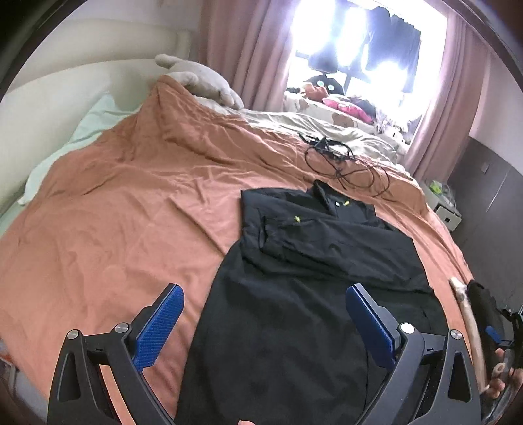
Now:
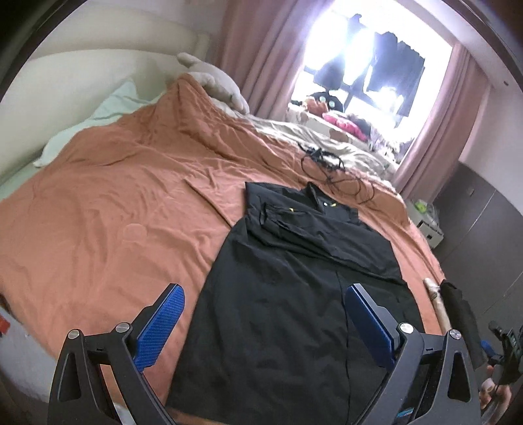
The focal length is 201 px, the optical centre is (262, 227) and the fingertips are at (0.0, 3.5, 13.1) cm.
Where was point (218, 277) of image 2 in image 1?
[208, 327]
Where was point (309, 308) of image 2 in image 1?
[321, 351]
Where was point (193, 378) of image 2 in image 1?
out of view
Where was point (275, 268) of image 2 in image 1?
[278, 305]
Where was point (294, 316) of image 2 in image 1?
[303, 365]
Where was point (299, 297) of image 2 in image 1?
[310, 339]
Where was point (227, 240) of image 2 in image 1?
[218, 276]
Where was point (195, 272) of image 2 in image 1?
[181, 324]
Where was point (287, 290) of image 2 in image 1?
[295, 332]
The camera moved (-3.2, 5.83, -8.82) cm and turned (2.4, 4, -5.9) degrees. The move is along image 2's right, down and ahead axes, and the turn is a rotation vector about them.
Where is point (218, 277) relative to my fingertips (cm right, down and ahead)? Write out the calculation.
Match in image 1: (208, 327)
Lens distortion: too large to triangulate
Depth by eye ≈ 32.1 cm
Right of the camera ≈ -7.4 cm
Down from the camera ≈ 8.3 cm
From the fingertips = (right, down, depth) − fingertips = (-7.4, 8.3, 32.1) − (0.0, 3.5, 13.1) = (-7.4, 4.8, 19.0) cm
Between the fingers? no
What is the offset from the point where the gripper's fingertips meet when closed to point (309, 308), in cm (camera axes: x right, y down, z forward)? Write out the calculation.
Match in image 1: (321, 351)
Lens distortion: too large to triangulate
Depth by eye ≈ 33.3 cm
Right of the camera ≈ 8.3 cm
Down from the camera ≈ 14.4 cm
From the fingertips = (right, down, depth) − fingertips = (8.3, 14.4, 33.3) − (0.0, 3.5, 13.1) = (8.3, 10.9, 20.2) cm
Between the fingers? no
